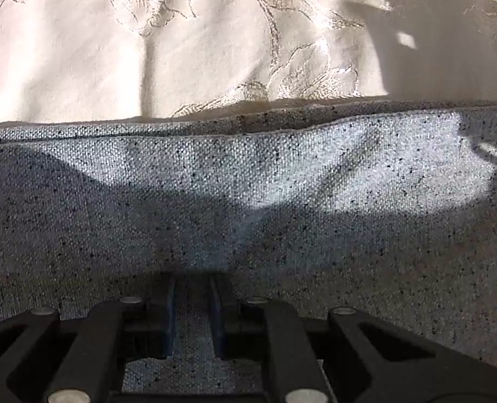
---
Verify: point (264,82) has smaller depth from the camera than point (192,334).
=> No.
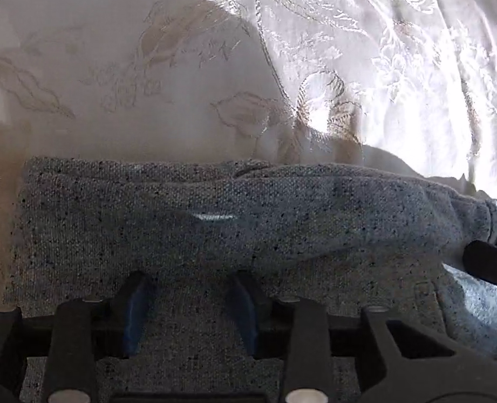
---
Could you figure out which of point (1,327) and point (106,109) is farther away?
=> point (106,109)
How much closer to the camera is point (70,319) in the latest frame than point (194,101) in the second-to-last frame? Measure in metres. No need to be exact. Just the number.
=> 0.07
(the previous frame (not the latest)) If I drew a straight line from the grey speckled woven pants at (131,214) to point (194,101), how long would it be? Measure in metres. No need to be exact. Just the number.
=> 0.05
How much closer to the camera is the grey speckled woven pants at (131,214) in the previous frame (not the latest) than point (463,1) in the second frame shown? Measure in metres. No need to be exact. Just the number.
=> 0.19
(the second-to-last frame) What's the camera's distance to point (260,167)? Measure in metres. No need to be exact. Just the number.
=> 0.14
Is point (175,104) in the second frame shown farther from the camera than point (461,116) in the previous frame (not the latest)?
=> Yes.
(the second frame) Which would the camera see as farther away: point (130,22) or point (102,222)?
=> point (130,22)
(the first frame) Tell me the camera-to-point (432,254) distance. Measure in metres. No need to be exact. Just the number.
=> 0.15
